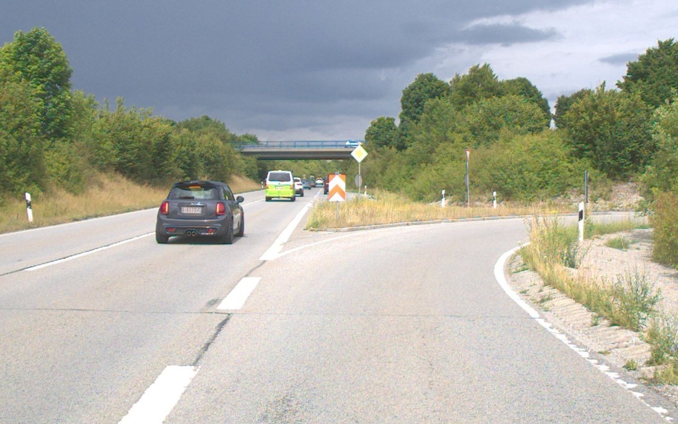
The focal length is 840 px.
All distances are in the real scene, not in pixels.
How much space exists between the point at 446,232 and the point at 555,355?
16720 mm

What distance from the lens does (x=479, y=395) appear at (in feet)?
19.5

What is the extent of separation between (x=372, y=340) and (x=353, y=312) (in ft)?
5.84

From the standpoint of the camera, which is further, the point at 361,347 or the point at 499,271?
the point at 499,271

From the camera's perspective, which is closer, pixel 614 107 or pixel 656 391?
pixel 656 391

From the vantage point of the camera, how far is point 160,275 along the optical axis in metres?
13.2

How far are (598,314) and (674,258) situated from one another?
890cm

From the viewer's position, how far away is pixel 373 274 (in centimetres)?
1353

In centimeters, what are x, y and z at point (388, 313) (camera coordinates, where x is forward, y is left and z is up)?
(957, -56, -110)

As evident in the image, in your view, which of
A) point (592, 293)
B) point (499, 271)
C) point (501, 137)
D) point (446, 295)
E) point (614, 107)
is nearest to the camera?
point (592, 293)

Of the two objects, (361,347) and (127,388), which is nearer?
(127,388)

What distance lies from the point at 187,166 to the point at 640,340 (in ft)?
240

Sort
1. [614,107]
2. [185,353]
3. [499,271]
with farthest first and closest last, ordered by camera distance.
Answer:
[614,107] > [499,271] > [185,353]

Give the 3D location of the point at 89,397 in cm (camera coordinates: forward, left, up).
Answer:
(596, 173, -123)

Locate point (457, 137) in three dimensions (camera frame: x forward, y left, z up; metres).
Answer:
(59.80, -8.49, 5.06)

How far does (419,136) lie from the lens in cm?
7794

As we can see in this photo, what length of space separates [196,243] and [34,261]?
4.96 m

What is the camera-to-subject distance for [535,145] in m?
49.9

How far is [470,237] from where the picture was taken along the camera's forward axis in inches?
870

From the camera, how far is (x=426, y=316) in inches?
366

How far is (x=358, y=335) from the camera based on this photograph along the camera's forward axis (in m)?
8.20

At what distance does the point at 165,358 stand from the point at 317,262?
8082 millimetres

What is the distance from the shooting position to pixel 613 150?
157 feet
